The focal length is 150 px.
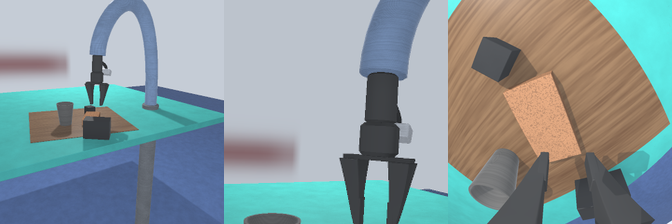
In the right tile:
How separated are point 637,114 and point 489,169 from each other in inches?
9.09

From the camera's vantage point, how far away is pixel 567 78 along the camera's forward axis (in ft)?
0.619

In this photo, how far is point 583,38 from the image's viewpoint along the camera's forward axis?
0.167 meters

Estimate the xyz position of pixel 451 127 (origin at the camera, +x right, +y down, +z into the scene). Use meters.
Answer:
(-0.197, 0.028, 0.221)

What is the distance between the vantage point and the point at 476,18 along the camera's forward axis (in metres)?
0.150

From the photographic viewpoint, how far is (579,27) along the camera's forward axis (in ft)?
0.528

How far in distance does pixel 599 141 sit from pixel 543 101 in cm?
11.5

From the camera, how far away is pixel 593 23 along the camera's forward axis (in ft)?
0.518

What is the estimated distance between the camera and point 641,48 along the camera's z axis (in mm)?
171

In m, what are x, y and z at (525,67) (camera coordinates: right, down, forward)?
(-0.044, -0.057, 0.182)

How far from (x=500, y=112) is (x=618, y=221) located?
0.647 feet

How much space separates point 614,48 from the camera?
171mm

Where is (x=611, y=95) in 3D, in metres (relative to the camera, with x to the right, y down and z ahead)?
(0.070, -0.023, 0.198)

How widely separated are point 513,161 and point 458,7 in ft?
0.815

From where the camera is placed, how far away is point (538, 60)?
179 millimetres

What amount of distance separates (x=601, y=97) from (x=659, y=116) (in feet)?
0.373

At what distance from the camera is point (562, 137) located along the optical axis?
0.197 meters
